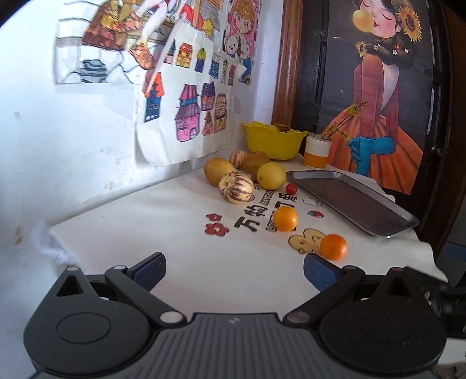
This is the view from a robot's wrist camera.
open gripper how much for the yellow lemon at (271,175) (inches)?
2.3 in
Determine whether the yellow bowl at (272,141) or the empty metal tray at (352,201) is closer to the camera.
The empty metal tray
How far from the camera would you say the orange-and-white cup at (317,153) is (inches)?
23.6 in
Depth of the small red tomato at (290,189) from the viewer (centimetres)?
39.9 cm
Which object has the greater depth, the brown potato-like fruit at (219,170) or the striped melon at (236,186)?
The brown potato-like fruit
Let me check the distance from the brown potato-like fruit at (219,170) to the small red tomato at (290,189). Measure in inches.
5.5 in
